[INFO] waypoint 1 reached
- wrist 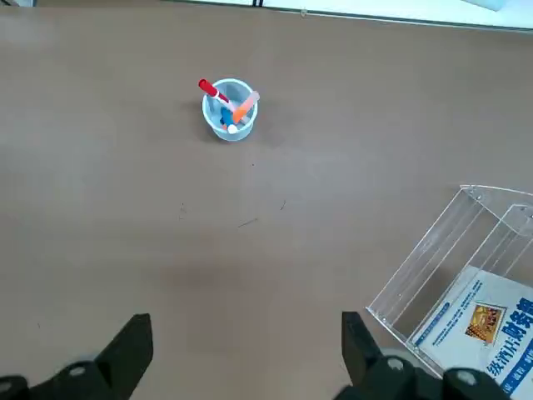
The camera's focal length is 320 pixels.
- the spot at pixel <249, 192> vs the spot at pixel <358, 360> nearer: spot at pixel <358, 360>
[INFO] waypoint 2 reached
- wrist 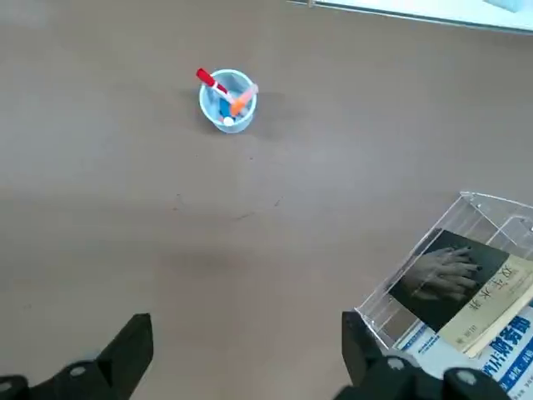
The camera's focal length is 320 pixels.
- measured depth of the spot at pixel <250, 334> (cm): 63.1
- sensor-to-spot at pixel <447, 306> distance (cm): 49.7
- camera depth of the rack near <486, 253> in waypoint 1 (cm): 64.3
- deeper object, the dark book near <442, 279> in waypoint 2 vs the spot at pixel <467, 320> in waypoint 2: dark book near <442, 279> in waypoint 2
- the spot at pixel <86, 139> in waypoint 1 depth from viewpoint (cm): 61.3
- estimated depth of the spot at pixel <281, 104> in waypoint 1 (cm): 62.8
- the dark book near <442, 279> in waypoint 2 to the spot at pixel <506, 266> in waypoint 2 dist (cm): 9.7
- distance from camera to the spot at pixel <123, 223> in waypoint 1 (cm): 61.7
